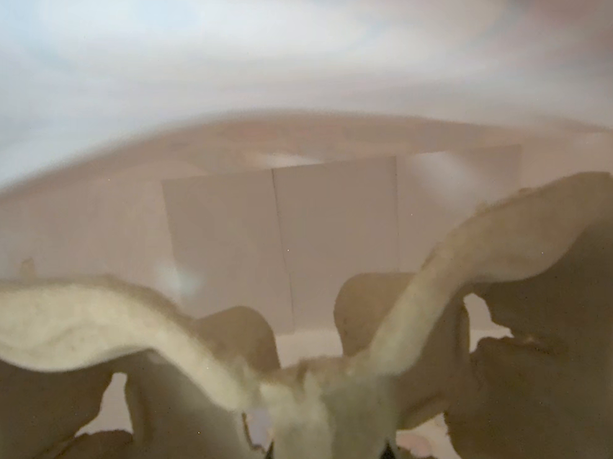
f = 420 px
(1) How far apart are point (31, 318) and point (345, 440) in real space, point to point in cm? Answer in JSON.
Solution: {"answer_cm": 6.4}
(2) What depth would a depth sensor at the camera report for point (345, 440) in cm? Answer in JSON.
Solution: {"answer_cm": 7.4}
(3) Give the depth of point (355, 444) relative to the camera. Measure in cm. Answer in JSON.
Solution: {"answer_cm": 7.4}
(4) How much distance separates the camera from point (72, 307) in cm? Answer in JSON.
Solution: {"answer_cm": 8.2}
(5) How far would I have to move to get from point (355, 444) to point (72, 307) in a straight line in cm? Answer in JSON.
Solution: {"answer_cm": 5.8}
(6) In this picture, how far from the camera is point (31, 318) in cm? Answer in JSON.
Solution: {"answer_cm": 8.5}
